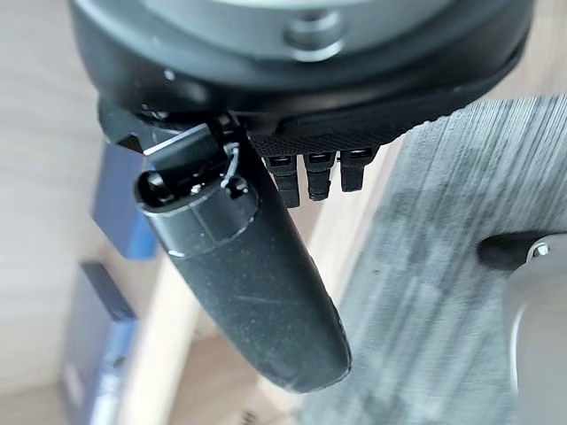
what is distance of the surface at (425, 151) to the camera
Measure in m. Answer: 0.579 m
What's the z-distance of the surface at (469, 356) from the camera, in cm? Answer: 51.3 cm
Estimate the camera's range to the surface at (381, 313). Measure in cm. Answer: 61.9 cm
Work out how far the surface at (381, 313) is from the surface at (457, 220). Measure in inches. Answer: 10.2 in
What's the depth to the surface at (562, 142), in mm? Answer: 449 mm
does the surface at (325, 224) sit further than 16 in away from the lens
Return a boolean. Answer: true
